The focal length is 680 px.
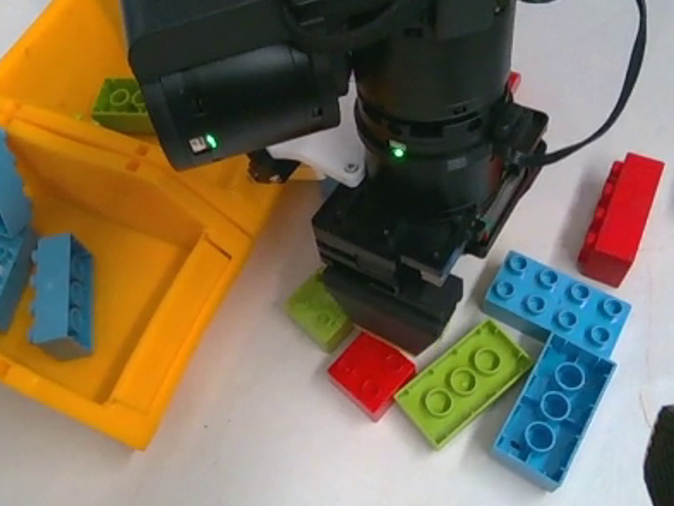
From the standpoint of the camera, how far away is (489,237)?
0.288 m

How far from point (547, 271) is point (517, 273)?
0.049ft

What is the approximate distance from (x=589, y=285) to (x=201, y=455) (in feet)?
0.697

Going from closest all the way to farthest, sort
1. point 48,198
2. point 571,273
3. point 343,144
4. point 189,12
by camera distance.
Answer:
point 189,12, point 343,144, point 571,273, point 48,198

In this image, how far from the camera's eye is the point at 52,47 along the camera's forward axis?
1.313ft

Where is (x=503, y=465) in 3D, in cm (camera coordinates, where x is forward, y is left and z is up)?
(33.0, -7.8, -9.9)

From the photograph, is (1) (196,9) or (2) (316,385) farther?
(2) (316,385)

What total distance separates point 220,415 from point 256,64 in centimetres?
21.1

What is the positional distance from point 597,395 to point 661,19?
0.265 metres

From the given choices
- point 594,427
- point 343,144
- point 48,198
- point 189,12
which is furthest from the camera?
point 48,198

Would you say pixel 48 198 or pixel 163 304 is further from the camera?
pixel 48 198

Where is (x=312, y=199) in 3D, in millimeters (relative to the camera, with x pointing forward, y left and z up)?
(406, 15, 32)

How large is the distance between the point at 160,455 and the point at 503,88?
24.5 centimetres

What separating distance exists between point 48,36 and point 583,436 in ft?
1.206

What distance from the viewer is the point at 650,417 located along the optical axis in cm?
33.4

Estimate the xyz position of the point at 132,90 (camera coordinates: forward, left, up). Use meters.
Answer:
(0.437, 0.137, 0.109)

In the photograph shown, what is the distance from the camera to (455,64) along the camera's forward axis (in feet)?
0.699

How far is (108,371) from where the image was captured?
36.8 centimetres

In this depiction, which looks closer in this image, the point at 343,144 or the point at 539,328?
the point at 343,144

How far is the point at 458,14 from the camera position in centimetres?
18.2

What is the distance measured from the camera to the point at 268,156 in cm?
31.9

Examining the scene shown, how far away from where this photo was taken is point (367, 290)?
0.308 meters

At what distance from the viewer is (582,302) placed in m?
0.340
